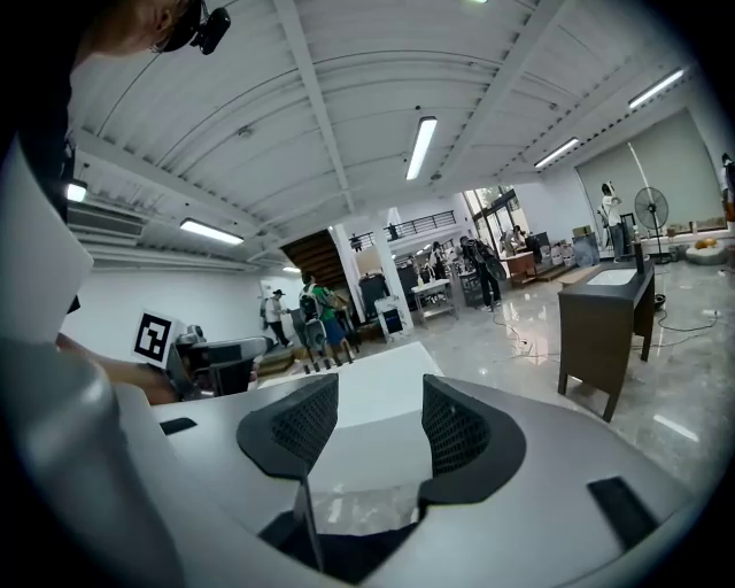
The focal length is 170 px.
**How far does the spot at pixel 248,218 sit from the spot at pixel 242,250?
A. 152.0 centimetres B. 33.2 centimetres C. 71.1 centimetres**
A

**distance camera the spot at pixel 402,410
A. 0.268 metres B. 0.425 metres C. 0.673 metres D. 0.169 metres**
C

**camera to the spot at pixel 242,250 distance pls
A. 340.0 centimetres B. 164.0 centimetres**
A

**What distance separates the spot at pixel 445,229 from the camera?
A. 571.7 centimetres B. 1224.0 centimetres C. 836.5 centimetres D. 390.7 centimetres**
A

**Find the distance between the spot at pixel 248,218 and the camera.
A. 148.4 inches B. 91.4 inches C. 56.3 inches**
B

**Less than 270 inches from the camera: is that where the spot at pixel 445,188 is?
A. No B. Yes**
B

